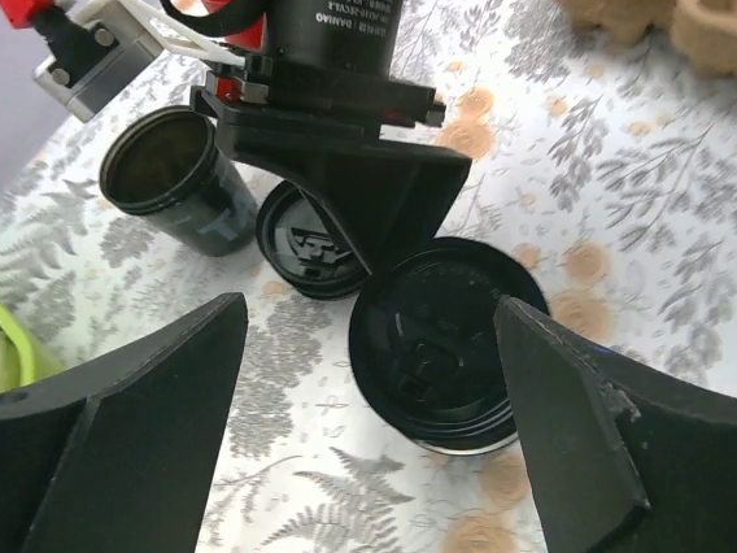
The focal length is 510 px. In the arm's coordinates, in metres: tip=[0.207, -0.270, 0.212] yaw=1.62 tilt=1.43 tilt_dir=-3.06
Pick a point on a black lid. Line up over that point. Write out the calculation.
Black lid: at (421, 339)
Going straight down, the gripper lands at: (428, 396)
Gap right in the image ~ -0.002 m
Gap up in the image ~ 0.025 m
Image right, in the arm's axes = (cos(yaw), sin(yaw)) = (cos(1.62), sin(1.62)) = (-0.049, 0.999)
Image up, in the arm's axes = (-sin(yaw), cos(yaw)) = (-0.999, -0.049)
Move = gap right * image right + gap up * image up = -0.002 * (-0.049, 0.999) + 0.025 * (-0.999, -0.049) = (-0.025, -0.003) m
Target = tip + move = (0.207, -0.270) + (-0.025, -0.003) = (0.182, -0.273) m
Length of the move = sqrt((-0.025)**2 + (-0.003)**2) = 0.025 m
Lined up already (within 0.02 m)? 0.025 >= 0.02, so no
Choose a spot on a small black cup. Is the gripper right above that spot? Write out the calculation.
Small black cup: at (179, 195)
Going straight down, the gripper lands at: (428, 396)
Gap right in the image ~ -0.156 m
Gap up in the image ~ 0.140 m
Image right, in the arm's axes = (cos(yaw), sin(yaw)) = (cos(1.62), sin(1.62)) = (-0.049, 0.999)
Image up, in the arm's axes = (-sin(yaw), cos(yaw)) = (-0.999, -0.049)
Move = gap right * image right + gap up * image up = -0.156 * (-0.049, 0.999) + 0.140 * (-0.999, -0.049) = (-0.132, -0.163) m
Target = tip + move = (0.207, -0.270) + (-0.132, -0.163) = (0.075, -0.433) m
Length of the move = sqrt((-0.132)**2 + (-0.163)**2) = 0.210 m
Lined up (within 0.02 m)? 0.210 >= 0.02, so no
